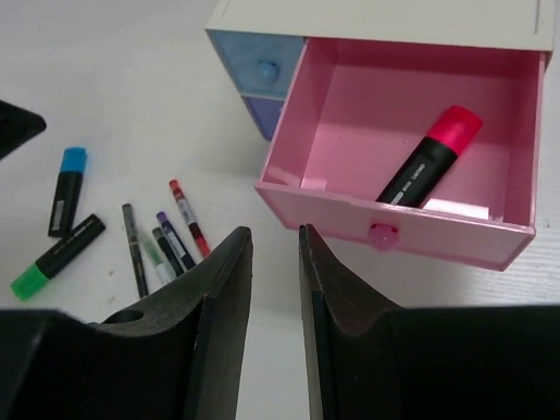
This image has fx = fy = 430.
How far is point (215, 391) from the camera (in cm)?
9.2
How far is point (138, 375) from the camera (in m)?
0.051
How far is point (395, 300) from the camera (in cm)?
35.1
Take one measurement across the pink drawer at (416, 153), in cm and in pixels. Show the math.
Actual size ≈ 14.8 cm
Edge pixels: (272, 144), (536, 161)
Size in the image = √((536 - 272)² + (161 - 144)²) = 265 px
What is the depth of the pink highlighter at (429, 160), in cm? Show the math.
Actual size ≈ 2.6 cm
Edge pixels: (415, 149), (445, 173)
Size in the image = √((445 - 415)² + (173 - 149)²) = 38 px
Distance from the camera = focal length · actual size / size in the image = 430 · 2.6 / 38 = 29.4 cm
